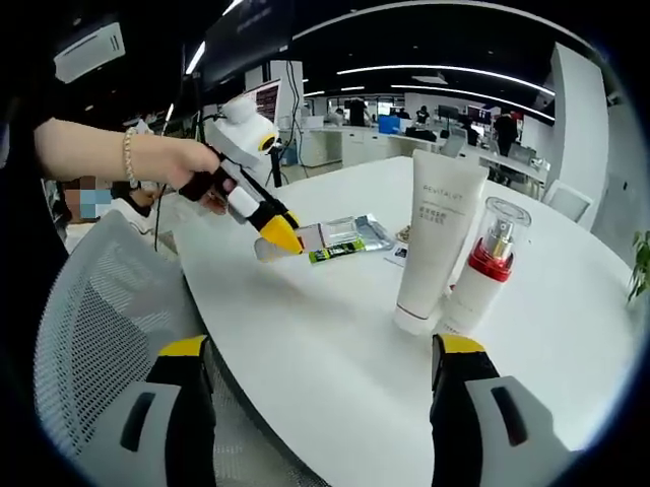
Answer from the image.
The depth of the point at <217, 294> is 28.6 centimetres.
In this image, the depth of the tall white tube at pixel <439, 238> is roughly 15.5 centimetres.
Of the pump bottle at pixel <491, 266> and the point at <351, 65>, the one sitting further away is the point at <351, 65>.
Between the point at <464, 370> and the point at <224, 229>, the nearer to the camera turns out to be the point at <464, 370>.
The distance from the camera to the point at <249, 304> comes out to 27.0 centimetres.
